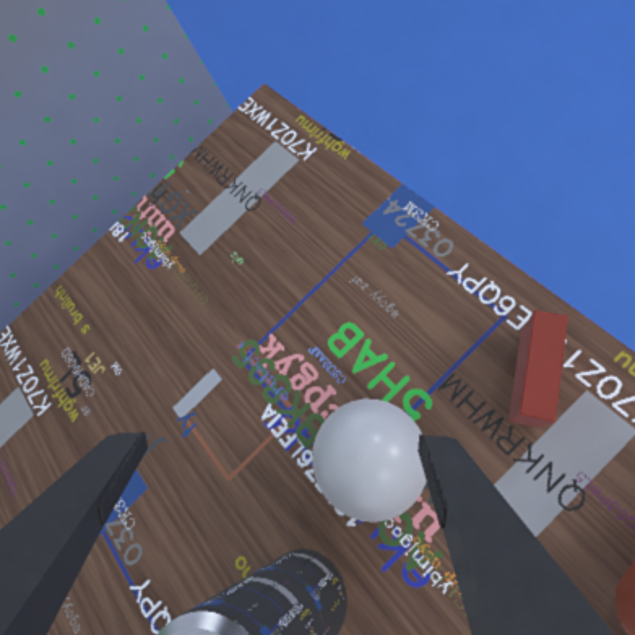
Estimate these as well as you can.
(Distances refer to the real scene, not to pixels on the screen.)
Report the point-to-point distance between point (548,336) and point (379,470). about 0.12 meters
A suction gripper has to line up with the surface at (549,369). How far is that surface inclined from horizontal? about 0°
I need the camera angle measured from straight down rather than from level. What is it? about 23°
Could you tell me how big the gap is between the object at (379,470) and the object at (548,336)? about 0.05 meters
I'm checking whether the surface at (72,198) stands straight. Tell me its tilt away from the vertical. about 0°
